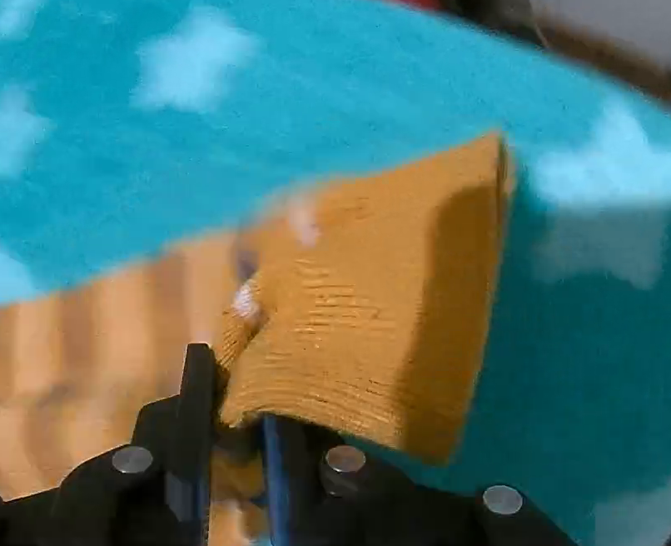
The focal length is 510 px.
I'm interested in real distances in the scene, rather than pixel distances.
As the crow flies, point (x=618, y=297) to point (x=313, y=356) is ten centimetres.
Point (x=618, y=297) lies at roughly fourteen centimetres from the camera.
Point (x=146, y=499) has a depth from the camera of seven centimetres.
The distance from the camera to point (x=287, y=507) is seven centimetres.
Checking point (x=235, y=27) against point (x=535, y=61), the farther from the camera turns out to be point (x=235, y=27).
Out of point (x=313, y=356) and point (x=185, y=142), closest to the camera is point (x=313, y=356).
